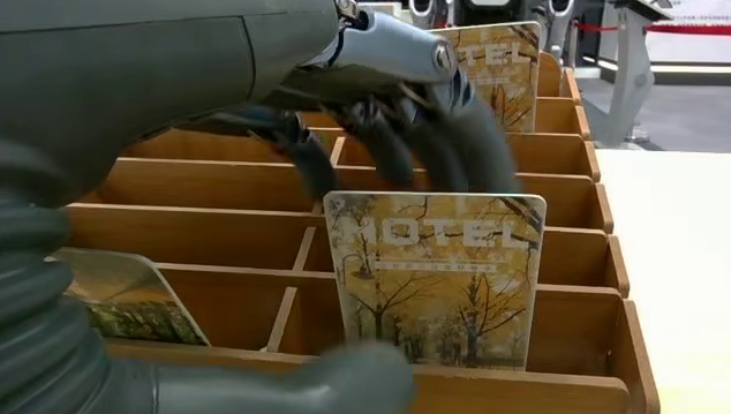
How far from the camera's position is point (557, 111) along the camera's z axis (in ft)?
0.569

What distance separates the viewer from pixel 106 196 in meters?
0.181

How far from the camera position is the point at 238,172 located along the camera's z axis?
0.553ft

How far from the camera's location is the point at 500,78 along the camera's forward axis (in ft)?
0.501

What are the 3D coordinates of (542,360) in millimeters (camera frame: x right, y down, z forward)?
(46, 39, 125)

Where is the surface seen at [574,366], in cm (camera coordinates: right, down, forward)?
(5.4, 4.1, 12.4)

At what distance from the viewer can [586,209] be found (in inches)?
5.77

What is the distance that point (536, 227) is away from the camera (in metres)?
0.098

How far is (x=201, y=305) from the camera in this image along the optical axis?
13.8cm

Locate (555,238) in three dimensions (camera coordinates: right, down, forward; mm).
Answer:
(51, 8, 129)

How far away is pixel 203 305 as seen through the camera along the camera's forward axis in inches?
5.43

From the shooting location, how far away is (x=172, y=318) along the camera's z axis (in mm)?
116
